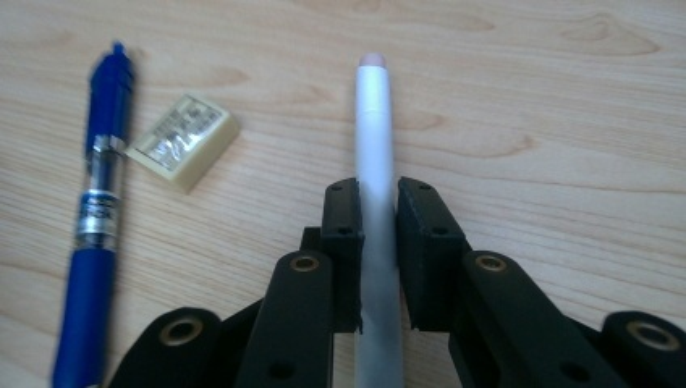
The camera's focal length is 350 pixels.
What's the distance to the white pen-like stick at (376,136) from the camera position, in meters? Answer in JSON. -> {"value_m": 0.105}
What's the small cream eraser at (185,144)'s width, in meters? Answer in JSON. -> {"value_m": 0.032}
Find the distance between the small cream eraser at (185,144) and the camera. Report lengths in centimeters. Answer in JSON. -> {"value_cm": 12.1}
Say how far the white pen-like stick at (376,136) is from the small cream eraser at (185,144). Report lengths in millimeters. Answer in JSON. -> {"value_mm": 66}
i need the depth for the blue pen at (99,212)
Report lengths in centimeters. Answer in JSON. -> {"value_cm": 11.5}
